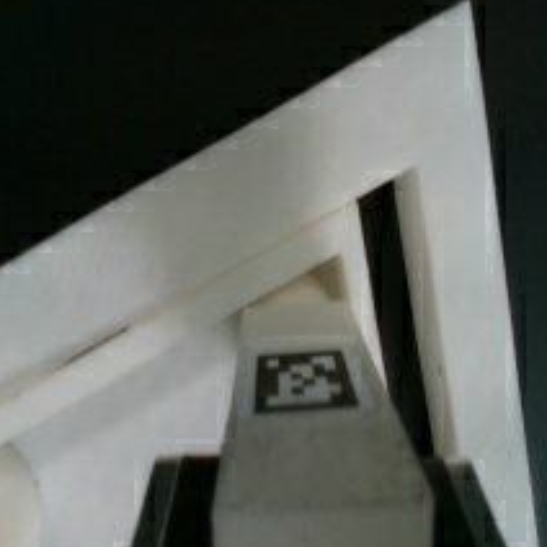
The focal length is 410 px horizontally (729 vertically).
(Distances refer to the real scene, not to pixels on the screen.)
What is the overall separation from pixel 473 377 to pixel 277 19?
8.8cm

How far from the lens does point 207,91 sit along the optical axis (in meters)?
0.137

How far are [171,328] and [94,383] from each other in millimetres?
24

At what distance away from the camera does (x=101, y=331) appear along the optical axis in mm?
118

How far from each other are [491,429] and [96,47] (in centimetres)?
14.2

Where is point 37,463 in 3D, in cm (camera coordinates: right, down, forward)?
(-8.5, 3.9, 15.0)

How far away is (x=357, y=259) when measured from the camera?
113 mm

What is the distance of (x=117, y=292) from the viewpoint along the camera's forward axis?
11.6cm

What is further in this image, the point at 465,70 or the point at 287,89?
the point at 287,89

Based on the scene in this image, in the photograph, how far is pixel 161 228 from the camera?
0.114m

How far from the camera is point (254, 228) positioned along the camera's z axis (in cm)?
11.4

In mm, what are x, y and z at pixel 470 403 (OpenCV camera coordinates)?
(59, 22, 122)

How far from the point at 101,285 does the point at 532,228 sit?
14.2cm

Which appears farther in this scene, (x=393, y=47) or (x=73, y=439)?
(x=73, y=439)

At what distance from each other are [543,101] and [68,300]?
0.155m

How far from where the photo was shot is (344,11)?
0.438 feet

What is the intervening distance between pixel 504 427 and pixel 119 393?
126mm

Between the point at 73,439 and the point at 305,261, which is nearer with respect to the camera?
the point at 305,261

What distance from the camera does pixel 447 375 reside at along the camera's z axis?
4.76 inches

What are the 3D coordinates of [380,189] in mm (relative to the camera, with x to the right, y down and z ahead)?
(37, -16, 139)

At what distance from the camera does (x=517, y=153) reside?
13.8 cm
